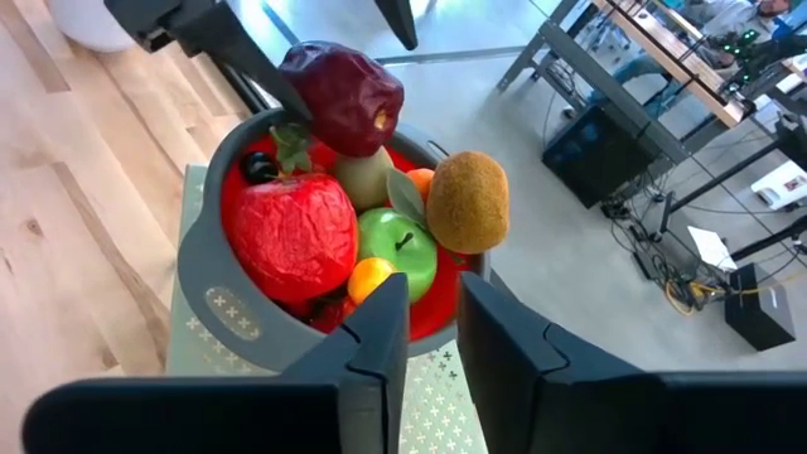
<question>To help a person at the camera spot the maroon fruit at (x=343, y=93), should I tell them it's left or right of the brown kiwi at (x=469, y=203)?</question>
<answer>Left.</answer>
<question>If the brown kiwi at (x=469, y=203) is struck on the side facing toward the red apple at (x=293, y=233), which way does it get knocked from the camera's view, left or right?</question>
<answer>Right.</answer>
<question>If y grows downward from the top of the photo, does the maroon fruit at (x=343, y=93) have a smaller y than the red apple at (x=293, y=233)?</question>
<answer>Yes.</answer>
